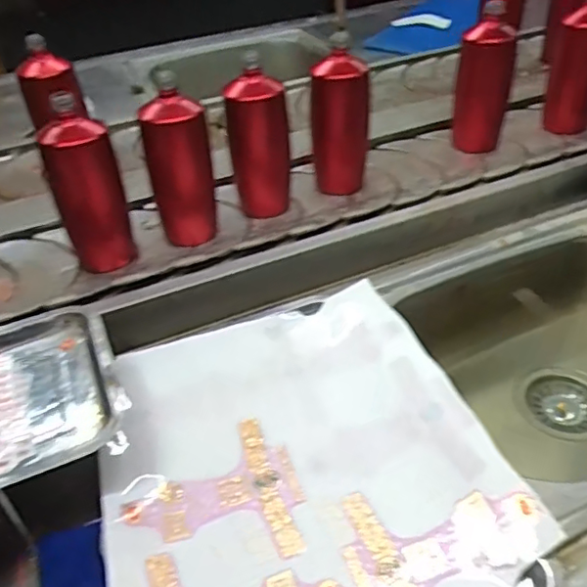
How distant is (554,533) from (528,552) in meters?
0.023

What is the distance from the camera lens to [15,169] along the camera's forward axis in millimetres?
1011

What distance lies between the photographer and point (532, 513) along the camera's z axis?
0.432m

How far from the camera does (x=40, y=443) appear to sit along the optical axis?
1.611 ft

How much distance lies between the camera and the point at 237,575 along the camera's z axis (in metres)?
0.433

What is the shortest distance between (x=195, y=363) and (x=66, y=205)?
25.3 cm

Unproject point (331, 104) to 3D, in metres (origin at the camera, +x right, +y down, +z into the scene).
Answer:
(0.051, -0.255, 0.783)

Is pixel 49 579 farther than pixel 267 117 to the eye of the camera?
No

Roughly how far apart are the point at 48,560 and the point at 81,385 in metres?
0.147

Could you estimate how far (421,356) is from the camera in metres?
0.568

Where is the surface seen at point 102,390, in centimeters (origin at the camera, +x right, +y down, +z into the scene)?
(-17.1, 8.7, 52.1)

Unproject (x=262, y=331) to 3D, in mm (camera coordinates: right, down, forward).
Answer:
(-34, 41, 636)

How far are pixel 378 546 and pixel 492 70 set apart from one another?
2.291 ft

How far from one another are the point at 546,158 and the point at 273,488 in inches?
26.29

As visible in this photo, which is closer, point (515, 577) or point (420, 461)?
point (515, 577)

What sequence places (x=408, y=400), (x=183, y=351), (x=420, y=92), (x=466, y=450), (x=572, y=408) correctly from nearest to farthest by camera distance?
(x=466, y=450) < (x=408, y=400) < (x=183, y=351) < (x=572, y=408) < (x=420, y=92)

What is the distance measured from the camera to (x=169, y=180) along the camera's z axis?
71.7cm

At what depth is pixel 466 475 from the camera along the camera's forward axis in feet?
1.526

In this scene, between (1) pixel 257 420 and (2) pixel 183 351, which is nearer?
(1) pixel 257 420

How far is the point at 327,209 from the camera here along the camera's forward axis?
0.804m

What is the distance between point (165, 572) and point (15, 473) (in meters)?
0.142

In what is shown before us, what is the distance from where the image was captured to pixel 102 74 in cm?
147.2

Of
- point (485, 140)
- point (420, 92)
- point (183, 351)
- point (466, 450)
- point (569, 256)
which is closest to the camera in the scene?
point (466, 450)
